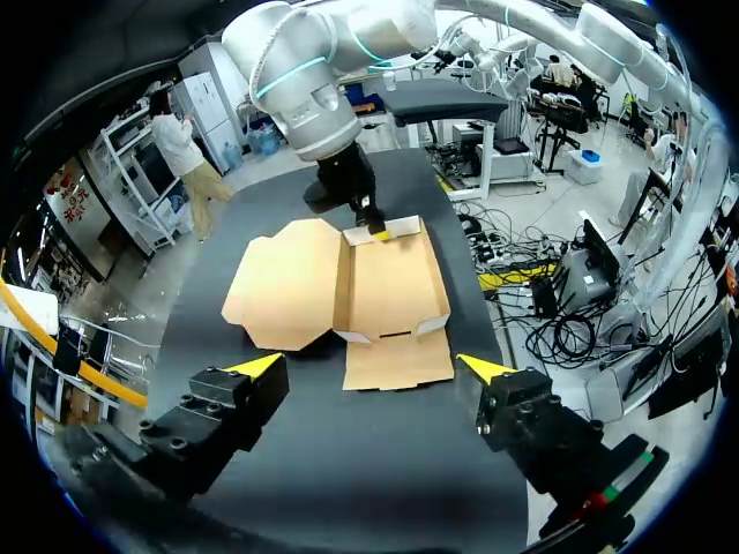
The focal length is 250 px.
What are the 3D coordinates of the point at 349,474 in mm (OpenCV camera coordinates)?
(-27, 248, 218)

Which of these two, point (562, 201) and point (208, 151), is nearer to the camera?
point (562, 201)

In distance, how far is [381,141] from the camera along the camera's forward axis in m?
2.017

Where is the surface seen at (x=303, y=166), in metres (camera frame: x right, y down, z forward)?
(-0.800, -1.220, 2.597)

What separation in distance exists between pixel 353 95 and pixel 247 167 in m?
2.179

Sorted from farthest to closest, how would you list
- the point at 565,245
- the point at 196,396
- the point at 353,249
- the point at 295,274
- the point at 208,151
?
the point at 208,151
the point at 565,245
the point at 353,249
the point at 295,274
the point at 196,396

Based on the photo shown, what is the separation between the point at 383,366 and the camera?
303 millimetres

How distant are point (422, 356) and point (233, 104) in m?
4.998

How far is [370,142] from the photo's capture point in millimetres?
2088

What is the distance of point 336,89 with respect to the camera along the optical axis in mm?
237

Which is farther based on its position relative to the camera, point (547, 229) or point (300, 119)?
point (547, 229)

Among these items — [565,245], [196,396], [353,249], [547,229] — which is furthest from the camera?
[547,229]

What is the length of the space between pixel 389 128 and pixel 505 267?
1637 millimetres

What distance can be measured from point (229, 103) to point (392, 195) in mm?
4589

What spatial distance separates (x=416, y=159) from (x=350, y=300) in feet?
1.540

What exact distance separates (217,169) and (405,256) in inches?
160.54

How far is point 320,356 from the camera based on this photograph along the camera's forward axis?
0.330m

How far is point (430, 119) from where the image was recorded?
43.79 inches

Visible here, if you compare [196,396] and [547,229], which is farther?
[547,229]

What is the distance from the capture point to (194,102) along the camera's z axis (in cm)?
227.0

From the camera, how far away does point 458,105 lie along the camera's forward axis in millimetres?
1033

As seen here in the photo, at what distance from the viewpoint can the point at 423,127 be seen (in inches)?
46.91

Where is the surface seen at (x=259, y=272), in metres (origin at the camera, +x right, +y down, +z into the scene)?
(-0.182, 0.003, 0.367)
